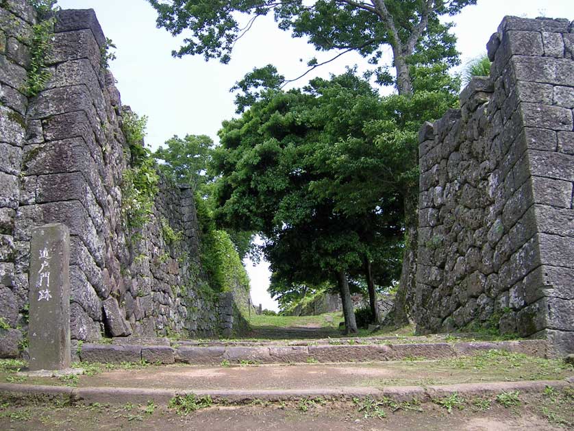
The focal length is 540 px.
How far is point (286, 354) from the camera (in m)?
5.188
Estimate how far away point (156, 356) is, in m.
5.109
